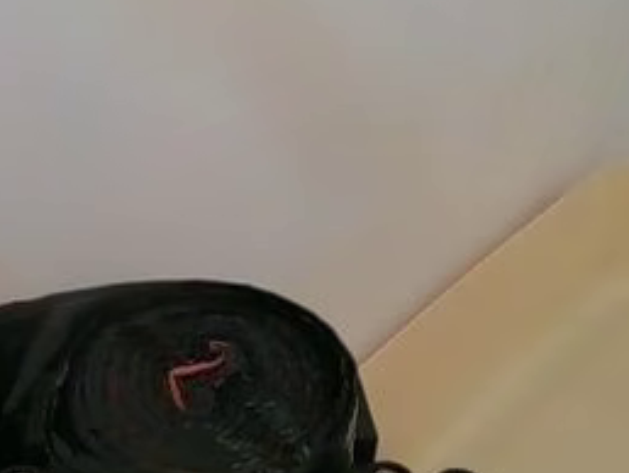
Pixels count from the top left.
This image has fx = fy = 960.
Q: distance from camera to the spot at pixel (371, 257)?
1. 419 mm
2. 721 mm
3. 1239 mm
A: 1. 419 mm
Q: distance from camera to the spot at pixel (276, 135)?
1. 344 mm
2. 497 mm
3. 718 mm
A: 1. 344 mm
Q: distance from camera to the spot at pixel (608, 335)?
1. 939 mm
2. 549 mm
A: 2. 549 mm
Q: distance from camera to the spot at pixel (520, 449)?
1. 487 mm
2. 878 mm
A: 1. 487 mm
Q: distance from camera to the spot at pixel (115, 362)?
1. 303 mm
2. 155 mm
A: 2. 155 mm
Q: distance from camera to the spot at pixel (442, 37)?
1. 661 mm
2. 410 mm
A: 2. 410 mm
